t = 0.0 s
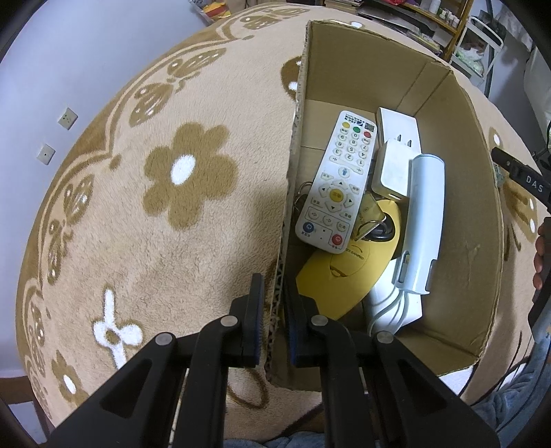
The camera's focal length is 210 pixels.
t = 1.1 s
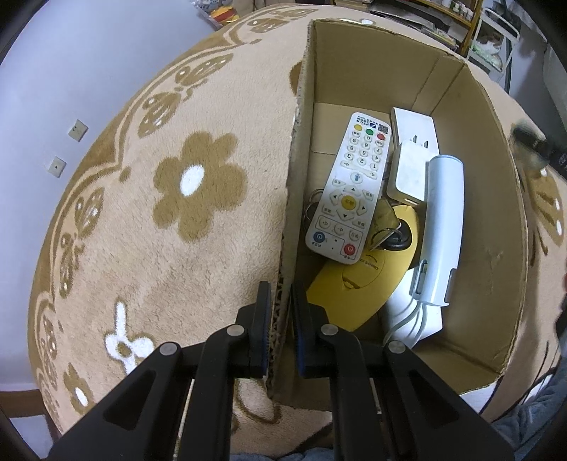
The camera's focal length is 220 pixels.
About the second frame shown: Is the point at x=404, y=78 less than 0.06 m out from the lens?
No
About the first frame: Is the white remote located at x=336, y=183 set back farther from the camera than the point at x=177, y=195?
No
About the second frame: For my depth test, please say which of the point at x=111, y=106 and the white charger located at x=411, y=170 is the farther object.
My answer is the point at x=111, y=106.
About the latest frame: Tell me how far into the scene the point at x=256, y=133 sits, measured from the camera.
The camera is 0.216 m from the point at x=256, y=133.
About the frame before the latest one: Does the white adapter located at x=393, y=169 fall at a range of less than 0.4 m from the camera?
Yes
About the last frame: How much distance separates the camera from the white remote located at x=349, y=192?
Roughly 0.161 m from the viewpoint.
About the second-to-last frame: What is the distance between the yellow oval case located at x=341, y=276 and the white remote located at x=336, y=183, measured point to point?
Roughly 0.074 m.
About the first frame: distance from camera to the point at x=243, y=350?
Depth: 0.068 m.
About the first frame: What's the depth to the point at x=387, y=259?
It's about 0.146 m away.
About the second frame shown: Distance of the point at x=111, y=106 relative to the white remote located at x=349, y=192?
Around 0.541 m, point to point.
